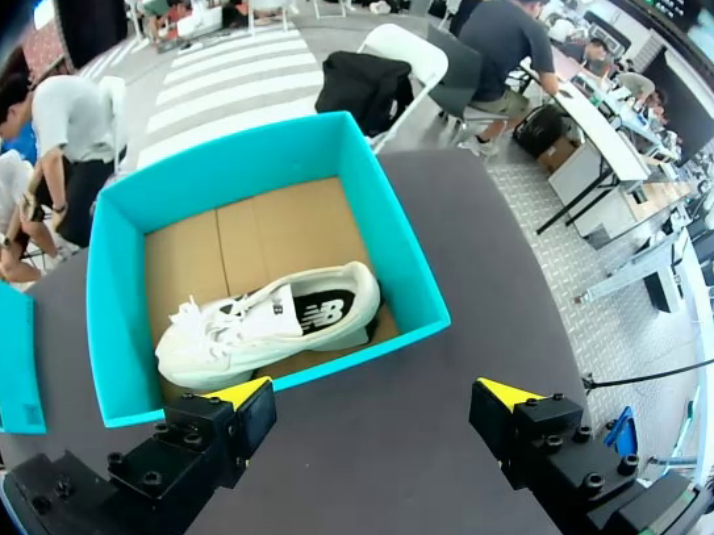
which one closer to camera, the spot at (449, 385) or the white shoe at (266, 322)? The white shoe at (266, 322)
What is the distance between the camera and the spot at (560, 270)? 1401 millimeters
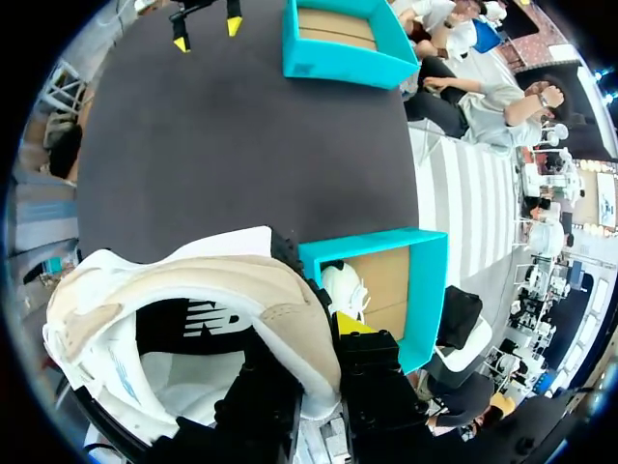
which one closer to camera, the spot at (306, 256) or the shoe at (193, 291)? The shoe at (193, 291)
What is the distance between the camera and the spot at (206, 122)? 336 millimeters
